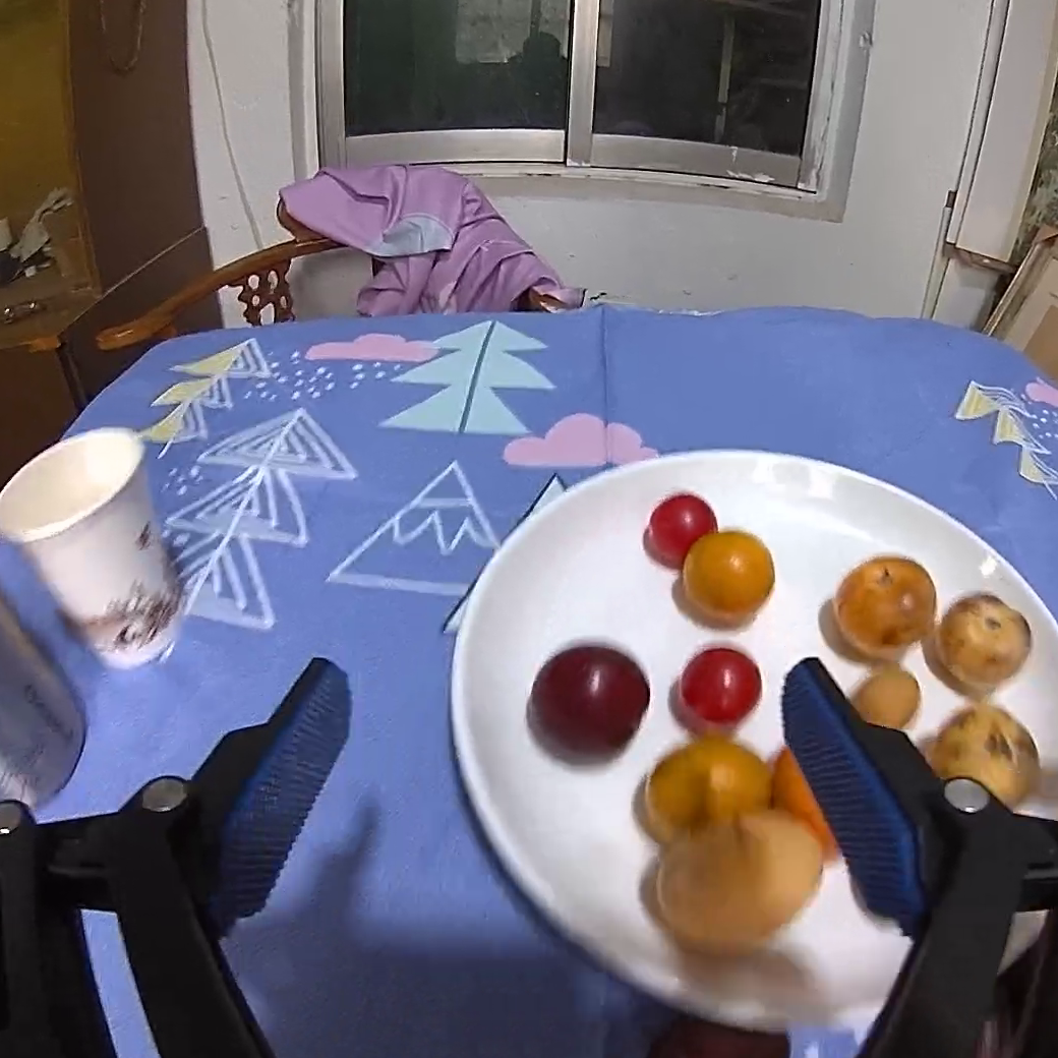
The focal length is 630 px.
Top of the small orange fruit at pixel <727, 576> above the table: 1.6 in
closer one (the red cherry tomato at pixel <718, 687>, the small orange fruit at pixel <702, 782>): The small orange fruit
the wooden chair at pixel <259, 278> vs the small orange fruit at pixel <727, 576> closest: The small orange fruit
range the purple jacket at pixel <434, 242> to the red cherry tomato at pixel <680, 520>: 30.9 in
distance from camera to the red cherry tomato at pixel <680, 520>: 10.5 in
